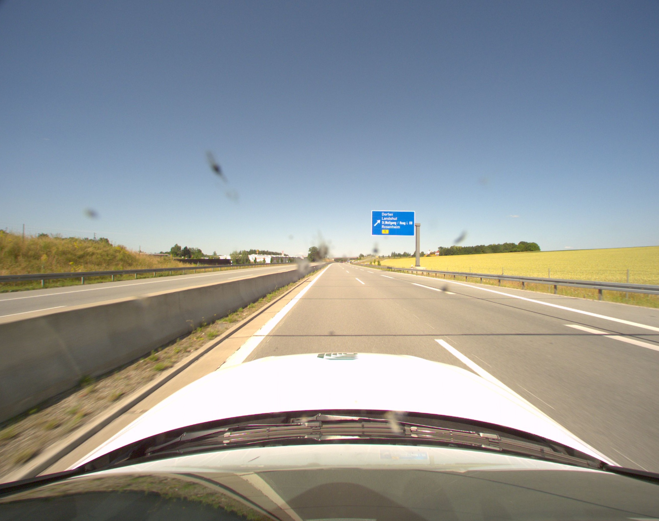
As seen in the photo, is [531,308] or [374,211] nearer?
[531,308]

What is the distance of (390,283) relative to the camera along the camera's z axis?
17.3m

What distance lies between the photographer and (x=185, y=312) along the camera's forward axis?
524 cm

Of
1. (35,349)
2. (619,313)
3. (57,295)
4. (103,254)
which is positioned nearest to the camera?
(35,349)

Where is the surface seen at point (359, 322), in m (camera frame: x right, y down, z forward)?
(0.63, 1.55, 6.07)

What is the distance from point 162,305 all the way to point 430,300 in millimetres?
8510

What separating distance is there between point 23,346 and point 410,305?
8.20 metres

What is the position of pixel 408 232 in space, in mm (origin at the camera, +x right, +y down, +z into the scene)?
(12022, -4220, 39578)

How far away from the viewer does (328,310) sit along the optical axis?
7.53 metres

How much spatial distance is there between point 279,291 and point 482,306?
847 cm

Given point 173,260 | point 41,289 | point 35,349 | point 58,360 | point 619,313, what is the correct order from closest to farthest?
1. point 35,349
2. point 58,360
3. point 619,313
4. point 41,289
5. point 173,260

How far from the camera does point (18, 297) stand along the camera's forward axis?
32.2ft

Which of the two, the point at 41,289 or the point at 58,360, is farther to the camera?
the point at 41,289

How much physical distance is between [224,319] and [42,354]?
139 inches

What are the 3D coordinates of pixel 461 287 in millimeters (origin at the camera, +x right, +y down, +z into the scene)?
(7597, 1673, 14757)

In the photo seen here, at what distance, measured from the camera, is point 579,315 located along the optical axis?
6.81 m

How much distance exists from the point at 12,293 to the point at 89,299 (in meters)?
5.44

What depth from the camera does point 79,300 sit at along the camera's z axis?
9102 mm

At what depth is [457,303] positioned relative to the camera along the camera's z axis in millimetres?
8872

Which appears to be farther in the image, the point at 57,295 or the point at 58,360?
the point at 57,295

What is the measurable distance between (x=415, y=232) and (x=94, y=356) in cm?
4282

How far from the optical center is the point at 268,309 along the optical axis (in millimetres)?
8102

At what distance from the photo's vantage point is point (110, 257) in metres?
22.9
